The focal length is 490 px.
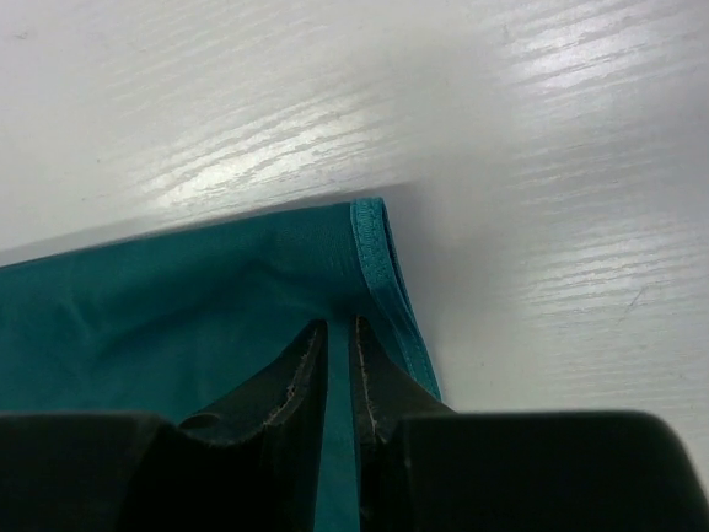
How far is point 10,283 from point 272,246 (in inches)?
4.37

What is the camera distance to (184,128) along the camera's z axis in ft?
0.52

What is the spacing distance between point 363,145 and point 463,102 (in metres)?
0.03

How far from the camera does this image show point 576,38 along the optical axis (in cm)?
13.0

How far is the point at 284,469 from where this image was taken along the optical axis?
7.2cm

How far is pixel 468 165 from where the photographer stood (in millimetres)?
146

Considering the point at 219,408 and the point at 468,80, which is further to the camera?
the point at 468,80

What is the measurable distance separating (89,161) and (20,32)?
0.05 meters

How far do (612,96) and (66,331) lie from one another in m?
0.20

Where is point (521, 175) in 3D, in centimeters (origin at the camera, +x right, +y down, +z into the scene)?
(4.9, -2.7, 14.3)

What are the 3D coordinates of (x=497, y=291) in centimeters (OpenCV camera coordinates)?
(4.6, 0.8, 15.6)

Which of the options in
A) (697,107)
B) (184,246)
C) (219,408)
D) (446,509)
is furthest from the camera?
(184,246)

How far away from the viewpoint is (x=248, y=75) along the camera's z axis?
0.15 m

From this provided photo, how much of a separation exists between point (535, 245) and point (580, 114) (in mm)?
39

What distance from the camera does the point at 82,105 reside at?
6.44 inches

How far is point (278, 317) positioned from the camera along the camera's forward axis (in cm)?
16.2

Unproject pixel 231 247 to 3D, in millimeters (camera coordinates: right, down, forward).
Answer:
(-39, -6, 152)

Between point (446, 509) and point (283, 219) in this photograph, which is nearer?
point (446, 509)

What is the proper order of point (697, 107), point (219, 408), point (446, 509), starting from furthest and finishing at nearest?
point (697, 107) → point (219, 408) → point (446, 509)

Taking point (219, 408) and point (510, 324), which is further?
point (510, 324)

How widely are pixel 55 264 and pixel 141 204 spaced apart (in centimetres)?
4.1

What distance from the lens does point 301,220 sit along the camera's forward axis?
0.473 feet

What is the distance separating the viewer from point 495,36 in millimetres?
134
